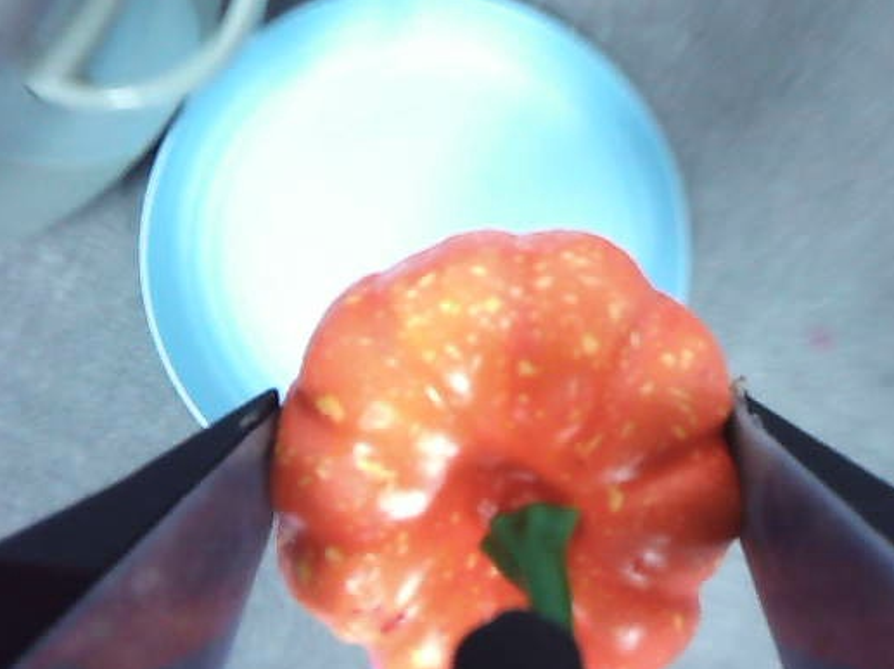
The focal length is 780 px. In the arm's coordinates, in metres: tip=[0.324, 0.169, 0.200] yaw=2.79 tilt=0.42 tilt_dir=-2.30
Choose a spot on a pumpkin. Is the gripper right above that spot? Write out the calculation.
Pumpkin: pixel (507, 445)
Where the gripper would land: (504, 410)
Error right in the picture ≈ -0.004 m
Error up in the picture ≈ 0.001 m
Picture right, in the arm's axes = (cos(yaw), sin(yaw)) = (cos(2.79), sin(2.79)) = (-0.939, 0.344)
Picture up, in the arm's axes = (-sin(yaw), cos(yaw)) = (-0.344, -0.939)
Move = error right × picture right + error up × picture up = -0.004 × (-0.939, 0.344) + 0.001 × (-0.344, -0.939) = (0.003, -0.002) m
Target = tip + move = (0.324, 0.169) + (0.003, -0.002) = (0.327, 0.167) m
Length of the move = √(0.003² + (-0.002)²) = 0.004 m
Lined up (within 0.02 m)? 0.004 < 0.02, so yes
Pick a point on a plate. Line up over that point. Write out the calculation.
Plate: pixel (421, 177)
Where the gripper would land: (504, 410)
Error right in the picture ≈ -0.004 m
Error up in the picture ≈ 0.063 m
Picture right, in the arm's axes = (cos(yaw), sin(yaw)) = (cos(2.79), sin(2.79)) = (-0.939, 0.344)
Picture up, in the arm's axes = (-sin(yaw), cos(yaw)) = (-0.344, -0.939)
Move = error right × picture right + error up × picture up = -0.004 × (-0.939, 0.344) + 0.063 × (-0.344, -0.939) = (-0.018, -0.061) m
Target = tip + move = (0.324, 0.169) + (-0.018, -0.061) = (0.306, 0.108) m
Length of the move = √((-0.018)² + (-0.061)²) = 0.064 m
Lined up before the move (within 0.02 m)? 0.064 ≥ 0.02, so no
